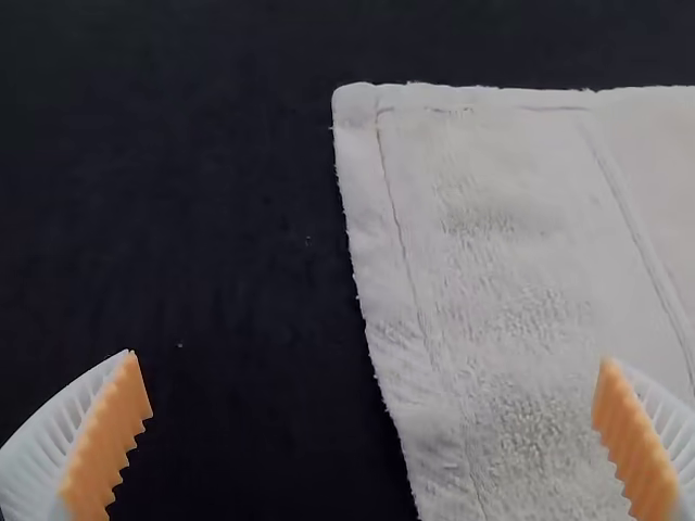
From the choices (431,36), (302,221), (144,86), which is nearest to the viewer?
(302,221)

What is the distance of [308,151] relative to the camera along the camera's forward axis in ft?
0.559

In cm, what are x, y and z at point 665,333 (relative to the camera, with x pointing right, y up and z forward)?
(8.3, -1.8, 15.2)

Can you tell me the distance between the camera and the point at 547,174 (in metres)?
0.175

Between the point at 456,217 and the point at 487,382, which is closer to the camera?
the point at 487,382

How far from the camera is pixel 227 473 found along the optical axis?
125 mm

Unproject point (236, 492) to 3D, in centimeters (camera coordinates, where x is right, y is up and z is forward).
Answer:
(-3.1, -5.0, 12.3)

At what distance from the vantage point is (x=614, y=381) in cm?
11.5

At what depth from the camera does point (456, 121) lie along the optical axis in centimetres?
18.1

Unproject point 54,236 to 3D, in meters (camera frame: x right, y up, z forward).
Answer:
(-0.092, 0.010, 0.149)

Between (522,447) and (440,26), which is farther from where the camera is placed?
(440,26)

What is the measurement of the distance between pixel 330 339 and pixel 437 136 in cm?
7.3

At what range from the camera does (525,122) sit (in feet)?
0.606

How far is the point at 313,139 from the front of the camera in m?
0.173

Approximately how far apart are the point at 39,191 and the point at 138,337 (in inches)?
2.47

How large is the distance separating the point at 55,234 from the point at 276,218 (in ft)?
0.217

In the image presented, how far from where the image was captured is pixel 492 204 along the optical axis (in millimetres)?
167

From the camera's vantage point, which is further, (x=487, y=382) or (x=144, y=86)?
(x=144, y=86)

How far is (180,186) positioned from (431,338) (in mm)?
81

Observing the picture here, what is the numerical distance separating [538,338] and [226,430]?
0.080 metres

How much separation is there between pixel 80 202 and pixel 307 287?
0.074 m

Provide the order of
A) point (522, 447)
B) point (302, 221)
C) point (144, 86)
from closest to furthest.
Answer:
1. point (522, 447)
2. point (302, 221)
3. point (144, 86)

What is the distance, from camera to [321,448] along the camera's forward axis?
0.428ft
